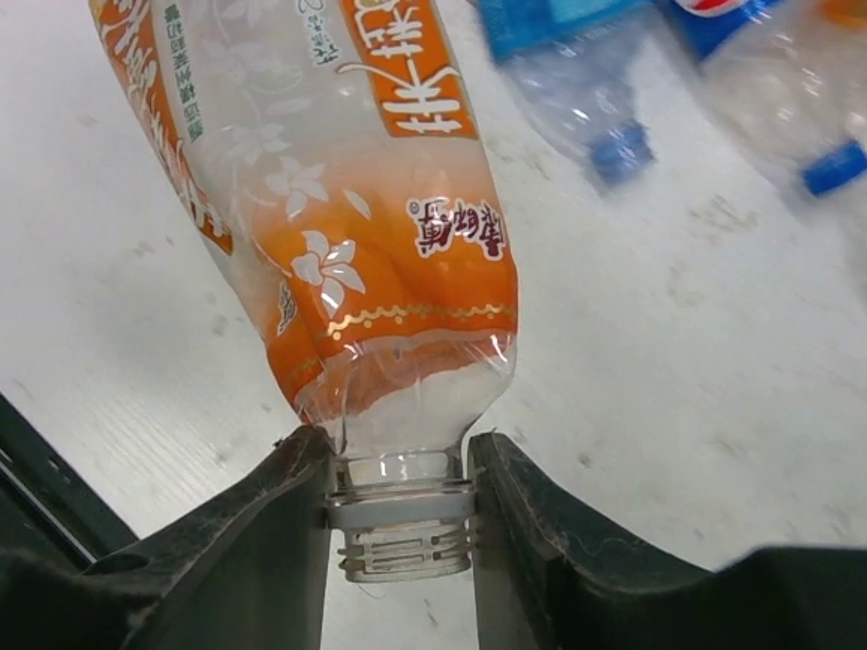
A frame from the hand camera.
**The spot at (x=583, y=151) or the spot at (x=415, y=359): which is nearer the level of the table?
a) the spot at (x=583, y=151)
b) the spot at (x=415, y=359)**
a

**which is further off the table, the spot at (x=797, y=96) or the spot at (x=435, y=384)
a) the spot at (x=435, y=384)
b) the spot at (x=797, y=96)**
a

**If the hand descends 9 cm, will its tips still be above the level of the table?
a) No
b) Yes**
b

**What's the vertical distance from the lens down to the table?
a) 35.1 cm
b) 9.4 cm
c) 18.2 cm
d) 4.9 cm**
a

